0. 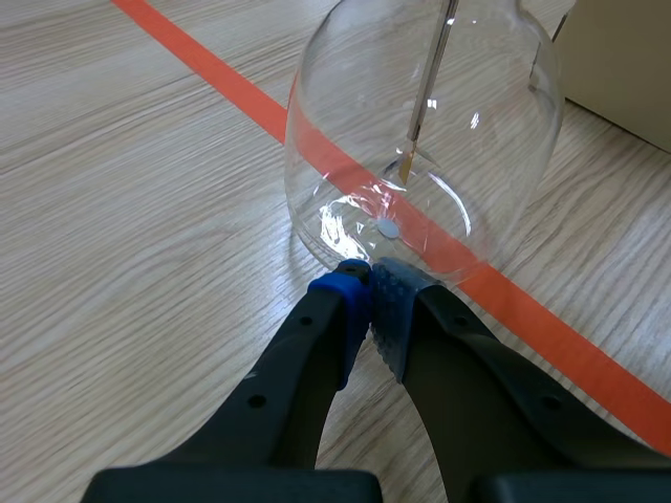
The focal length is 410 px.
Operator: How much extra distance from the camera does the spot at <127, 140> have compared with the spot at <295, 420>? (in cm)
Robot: 14.8 centimeters
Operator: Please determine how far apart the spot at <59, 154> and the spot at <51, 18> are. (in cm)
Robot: 14.8 centimeters
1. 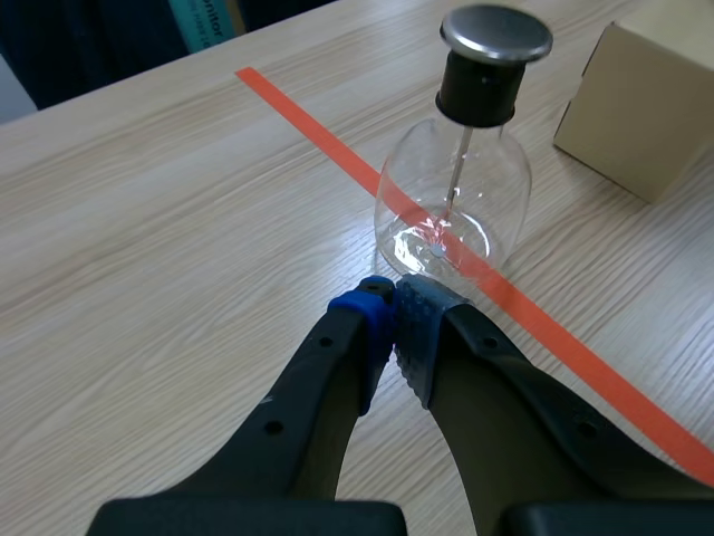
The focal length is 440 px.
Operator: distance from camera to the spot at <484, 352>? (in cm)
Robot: 8.2 centimeters
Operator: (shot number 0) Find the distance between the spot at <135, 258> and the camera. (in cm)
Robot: 17.3 centimeters
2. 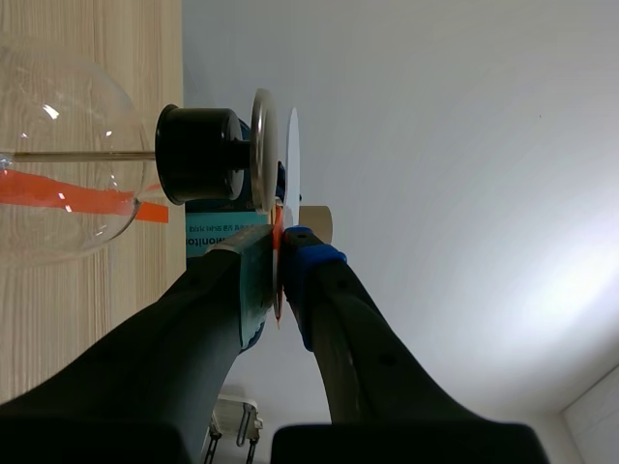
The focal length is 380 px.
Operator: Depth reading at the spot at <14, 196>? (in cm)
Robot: 21.3 centimeters
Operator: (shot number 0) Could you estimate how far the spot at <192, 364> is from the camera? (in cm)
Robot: 14.9 centimeters
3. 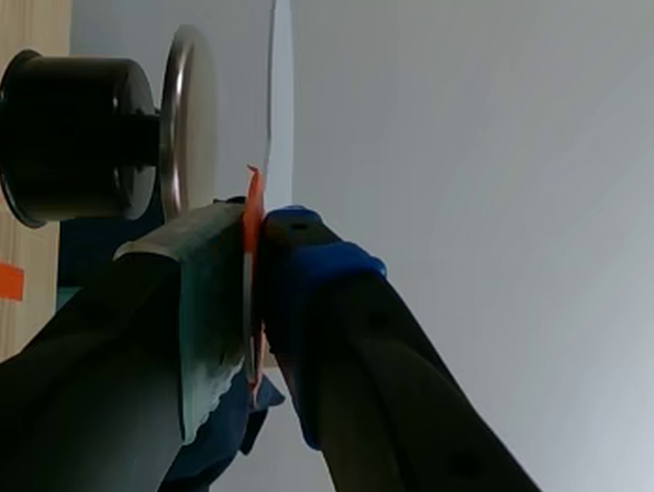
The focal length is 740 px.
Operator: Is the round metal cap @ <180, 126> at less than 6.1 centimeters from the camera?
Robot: no
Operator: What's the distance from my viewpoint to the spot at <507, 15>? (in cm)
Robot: 88.8 centimeters
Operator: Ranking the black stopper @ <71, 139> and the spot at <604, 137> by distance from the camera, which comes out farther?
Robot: the spot at <604, 137>
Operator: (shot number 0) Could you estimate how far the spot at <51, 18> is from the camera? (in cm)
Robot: 28.2 centimeters
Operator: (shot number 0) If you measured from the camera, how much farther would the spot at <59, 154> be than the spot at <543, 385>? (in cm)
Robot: 13.7 centimeters
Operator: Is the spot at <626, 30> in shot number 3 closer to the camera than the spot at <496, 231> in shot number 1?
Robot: no
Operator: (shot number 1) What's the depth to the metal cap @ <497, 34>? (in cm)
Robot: 18.7 centimeters
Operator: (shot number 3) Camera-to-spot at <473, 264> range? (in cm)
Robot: 111.8 centimeters
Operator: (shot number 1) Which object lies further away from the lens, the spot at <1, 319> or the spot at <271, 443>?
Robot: the spot at <1, 319>
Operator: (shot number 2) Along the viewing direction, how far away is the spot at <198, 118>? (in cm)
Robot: 14.0 centimeters
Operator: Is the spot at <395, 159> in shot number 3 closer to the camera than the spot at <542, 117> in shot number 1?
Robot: no
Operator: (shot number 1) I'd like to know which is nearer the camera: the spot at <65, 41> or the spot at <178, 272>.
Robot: the spot at <178, 272>
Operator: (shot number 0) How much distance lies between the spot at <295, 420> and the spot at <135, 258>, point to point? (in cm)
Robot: 13.5 centimeters
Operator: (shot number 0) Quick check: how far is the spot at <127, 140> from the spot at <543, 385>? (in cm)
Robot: 22.1 centimeters
